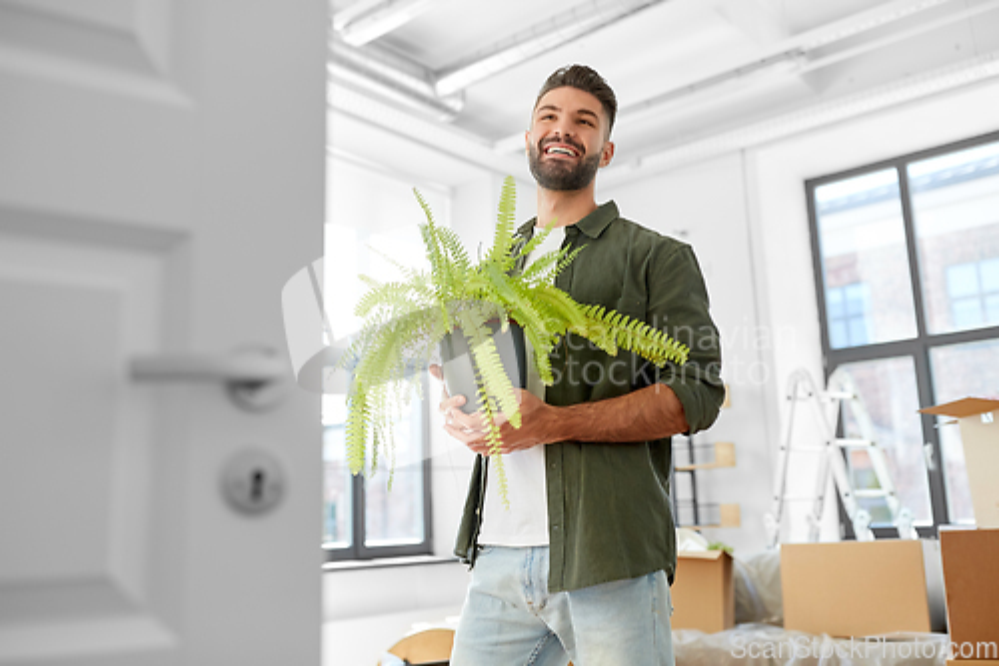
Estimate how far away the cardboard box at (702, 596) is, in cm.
307.6
